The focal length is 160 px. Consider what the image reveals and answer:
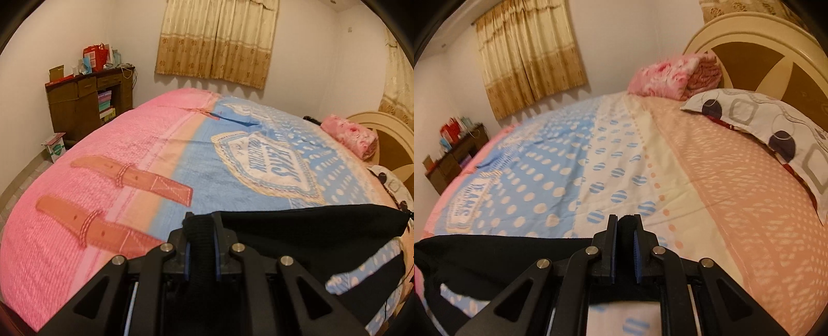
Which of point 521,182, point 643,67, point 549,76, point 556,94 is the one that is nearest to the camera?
point 521,182

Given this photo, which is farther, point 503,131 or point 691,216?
point 503,131

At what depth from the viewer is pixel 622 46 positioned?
148.0 centimetres

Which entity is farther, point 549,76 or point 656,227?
point 549,76

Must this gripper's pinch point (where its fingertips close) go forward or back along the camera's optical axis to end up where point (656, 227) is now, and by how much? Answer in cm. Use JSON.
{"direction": "forward", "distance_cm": 10.0}

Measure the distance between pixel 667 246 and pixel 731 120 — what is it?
0.42 m

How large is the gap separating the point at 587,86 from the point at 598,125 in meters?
1.59

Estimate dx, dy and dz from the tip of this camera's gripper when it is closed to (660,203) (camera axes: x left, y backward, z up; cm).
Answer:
(-6.4, -13.6, -0.7)

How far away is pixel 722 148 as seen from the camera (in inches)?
13.15

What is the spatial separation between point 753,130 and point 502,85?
8.436ft

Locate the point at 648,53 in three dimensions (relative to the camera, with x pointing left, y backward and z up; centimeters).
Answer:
(-33.0, -155.5, 159.1)

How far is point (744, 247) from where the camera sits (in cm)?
15.8

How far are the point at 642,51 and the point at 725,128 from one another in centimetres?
185.4

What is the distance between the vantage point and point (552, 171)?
402mm

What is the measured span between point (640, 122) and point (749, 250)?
0.49 metres

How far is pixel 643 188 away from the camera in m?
0.30

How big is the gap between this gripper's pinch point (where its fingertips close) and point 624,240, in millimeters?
25

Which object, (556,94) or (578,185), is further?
(556,94)

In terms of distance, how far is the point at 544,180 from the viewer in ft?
1.24

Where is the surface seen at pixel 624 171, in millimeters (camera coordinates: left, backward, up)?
(-5, -346, 13)

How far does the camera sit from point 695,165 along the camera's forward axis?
316mm

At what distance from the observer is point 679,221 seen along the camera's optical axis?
22.8 centimetres

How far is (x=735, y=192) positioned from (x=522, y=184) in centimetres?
51.3

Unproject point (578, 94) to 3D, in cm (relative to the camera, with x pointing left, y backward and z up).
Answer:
(57.7, -183.3, 109.1)

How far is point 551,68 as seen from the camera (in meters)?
1.50

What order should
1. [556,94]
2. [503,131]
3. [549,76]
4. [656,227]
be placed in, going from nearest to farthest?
[656,227], [503,131], [549,76], [556,94]

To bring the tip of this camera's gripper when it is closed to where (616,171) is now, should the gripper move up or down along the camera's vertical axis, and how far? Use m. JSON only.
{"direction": "up", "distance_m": 0.051}
